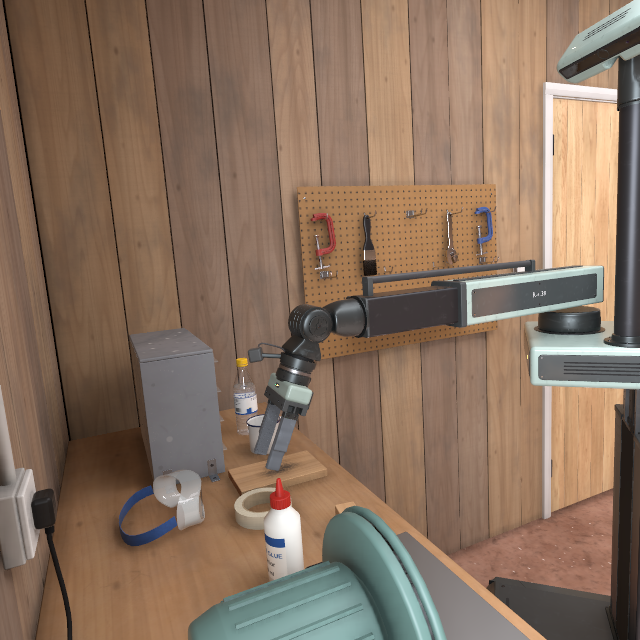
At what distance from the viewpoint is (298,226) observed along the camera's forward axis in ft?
5.62

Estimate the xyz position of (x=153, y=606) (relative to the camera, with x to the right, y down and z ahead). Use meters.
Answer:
(-0.249, 0.429, 0.724)

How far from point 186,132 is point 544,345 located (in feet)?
3.98

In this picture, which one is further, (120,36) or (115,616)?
(120,36)

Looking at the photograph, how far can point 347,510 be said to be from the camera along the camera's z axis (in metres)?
0.53

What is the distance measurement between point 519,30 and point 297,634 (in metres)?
2.35

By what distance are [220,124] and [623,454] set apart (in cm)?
151.7

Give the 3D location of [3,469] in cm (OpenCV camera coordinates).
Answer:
(-38.8, 18.3, 59.3)

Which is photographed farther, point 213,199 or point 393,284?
point 393,284

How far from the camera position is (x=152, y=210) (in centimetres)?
150.9

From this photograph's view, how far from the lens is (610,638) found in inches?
53.42

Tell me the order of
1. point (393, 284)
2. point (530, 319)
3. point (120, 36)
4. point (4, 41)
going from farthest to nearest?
1. point (530, 319)
2. point (393, 284)
3. point (120, 36)
4. point (4, 41)

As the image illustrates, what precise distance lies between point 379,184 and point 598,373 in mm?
1082

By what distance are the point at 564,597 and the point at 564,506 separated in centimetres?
107.6

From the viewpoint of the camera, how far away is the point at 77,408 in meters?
1.48

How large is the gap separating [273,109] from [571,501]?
7.748ft

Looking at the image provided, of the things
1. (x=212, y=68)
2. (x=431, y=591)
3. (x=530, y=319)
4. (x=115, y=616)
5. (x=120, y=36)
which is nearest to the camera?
(x=431, y=591)

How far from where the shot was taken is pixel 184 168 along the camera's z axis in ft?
5.03

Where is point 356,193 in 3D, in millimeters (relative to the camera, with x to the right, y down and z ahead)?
(133, -462, 1765)

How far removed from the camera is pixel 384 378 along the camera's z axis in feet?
6.34

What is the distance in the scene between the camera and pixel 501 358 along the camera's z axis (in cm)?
218.4

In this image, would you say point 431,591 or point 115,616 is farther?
point 115,616

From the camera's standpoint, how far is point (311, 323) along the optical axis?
0.86 m
